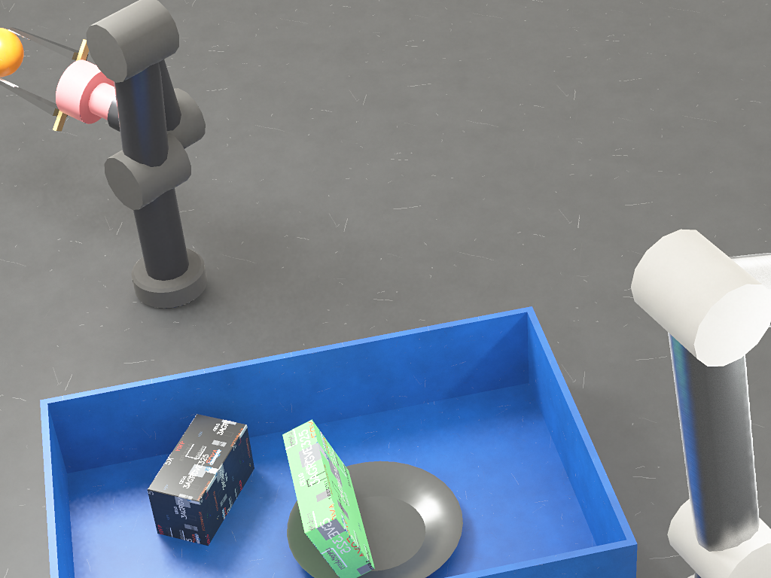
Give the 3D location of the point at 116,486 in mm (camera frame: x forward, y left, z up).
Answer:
(1962, 325, -238)

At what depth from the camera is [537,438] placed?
6.473ft

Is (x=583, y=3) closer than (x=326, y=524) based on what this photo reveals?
No

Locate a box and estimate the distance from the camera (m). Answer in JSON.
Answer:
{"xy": [327, 502], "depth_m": 1.746}

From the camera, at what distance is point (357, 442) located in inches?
78.38

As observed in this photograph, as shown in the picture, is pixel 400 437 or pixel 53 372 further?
pixel 53 372

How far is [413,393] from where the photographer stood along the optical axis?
2.02 m

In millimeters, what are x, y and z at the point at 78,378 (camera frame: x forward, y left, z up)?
(2125, 401, -118)

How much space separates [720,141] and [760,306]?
3.600ft

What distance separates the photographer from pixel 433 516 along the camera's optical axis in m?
1.87

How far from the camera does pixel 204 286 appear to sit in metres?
2.24

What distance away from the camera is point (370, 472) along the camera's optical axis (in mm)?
1928

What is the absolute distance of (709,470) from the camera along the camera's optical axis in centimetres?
152.6

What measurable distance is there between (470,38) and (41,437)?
1.08m

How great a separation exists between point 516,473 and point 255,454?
319 millimetres

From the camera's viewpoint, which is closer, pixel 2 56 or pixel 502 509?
pixel 502 509

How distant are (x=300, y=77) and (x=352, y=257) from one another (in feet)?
1.64

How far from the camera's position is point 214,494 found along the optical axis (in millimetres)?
1867
